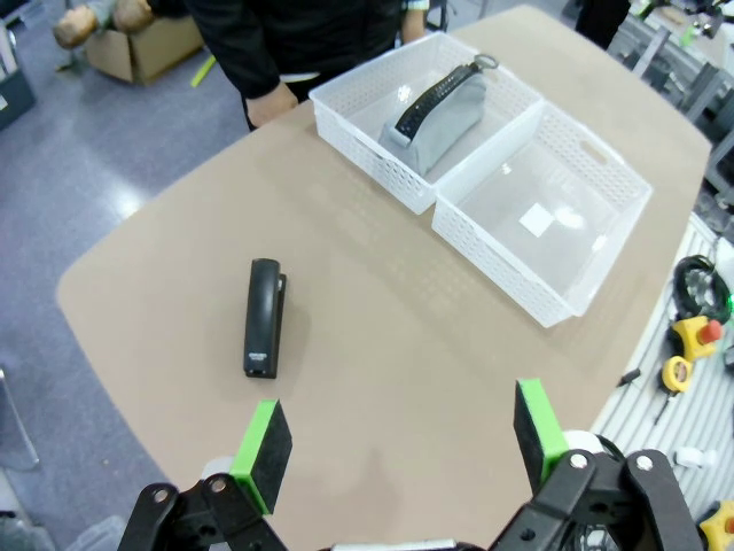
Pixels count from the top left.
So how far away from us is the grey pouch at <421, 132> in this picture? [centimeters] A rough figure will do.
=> Approx. 51 cm.
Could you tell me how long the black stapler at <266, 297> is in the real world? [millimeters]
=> Approx. 117 mm.
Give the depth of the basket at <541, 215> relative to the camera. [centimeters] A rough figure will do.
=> Approx. 55 cm.
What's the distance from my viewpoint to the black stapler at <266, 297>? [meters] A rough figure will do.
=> Approx. 0.40 m.
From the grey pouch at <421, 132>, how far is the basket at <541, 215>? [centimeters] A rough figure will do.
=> Approx. 21 cm.
